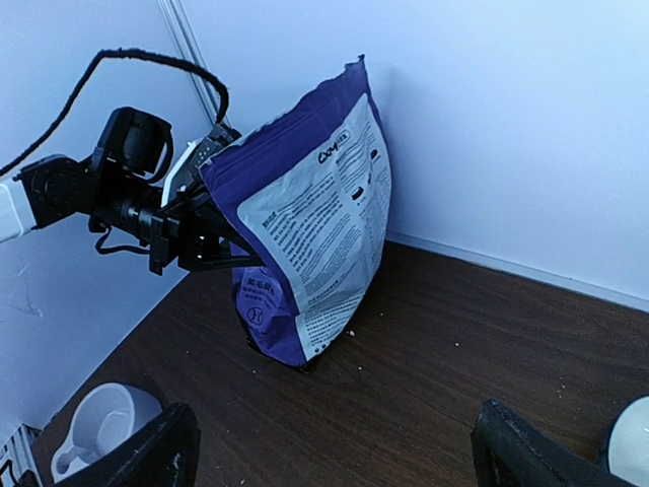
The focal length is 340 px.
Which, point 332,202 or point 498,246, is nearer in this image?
point 332,202

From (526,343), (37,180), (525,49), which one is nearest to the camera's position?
(37,180)

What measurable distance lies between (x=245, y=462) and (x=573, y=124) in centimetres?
53.2

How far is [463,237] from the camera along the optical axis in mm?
498

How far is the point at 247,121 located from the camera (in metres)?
0.63

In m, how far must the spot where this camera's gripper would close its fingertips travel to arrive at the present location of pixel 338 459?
0.29

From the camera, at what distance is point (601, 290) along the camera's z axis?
37.2 centimetres

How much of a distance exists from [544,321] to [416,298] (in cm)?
17.9

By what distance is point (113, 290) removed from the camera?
0.57 m

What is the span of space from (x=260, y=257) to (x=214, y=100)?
0.47 meters

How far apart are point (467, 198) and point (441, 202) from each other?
0.04 m

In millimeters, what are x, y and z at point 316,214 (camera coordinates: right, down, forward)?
(-12, -25, 322)

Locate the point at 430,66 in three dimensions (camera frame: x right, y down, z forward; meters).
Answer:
(0.119, -0.206, 0.359)

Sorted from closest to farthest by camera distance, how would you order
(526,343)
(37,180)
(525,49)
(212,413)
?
(37,180)
(525,49)
(526,343)
(212,413)

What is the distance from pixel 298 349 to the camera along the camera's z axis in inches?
14.92

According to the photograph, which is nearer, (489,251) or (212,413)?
(212,413)

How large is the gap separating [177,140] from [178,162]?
1.288ft

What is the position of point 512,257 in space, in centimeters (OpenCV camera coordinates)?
(27.0, 2.4, 45.9)

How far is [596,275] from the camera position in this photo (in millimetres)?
377

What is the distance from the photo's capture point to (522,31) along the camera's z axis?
0.873 feet

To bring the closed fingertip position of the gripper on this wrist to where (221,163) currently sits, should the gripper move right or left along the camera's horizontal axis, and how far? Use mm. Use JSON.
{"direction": "left", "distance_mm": 80}

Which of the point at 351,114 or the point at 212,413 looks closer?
the point at 351,114

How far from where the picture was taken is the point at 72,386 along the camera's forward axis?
0.50m

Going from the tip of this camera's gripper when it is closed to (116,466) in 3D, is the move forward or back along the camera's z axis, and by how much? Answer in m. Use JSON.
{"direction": "back", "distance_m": 0.038}

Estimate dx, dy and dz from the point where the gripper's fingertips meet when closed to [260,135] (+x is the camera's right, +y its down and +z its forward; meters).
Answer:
(-0.057, -0.138, 0.168)

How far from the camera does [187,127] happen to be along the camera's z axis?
0.63m

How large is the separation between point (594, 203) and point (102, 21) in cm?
79.1
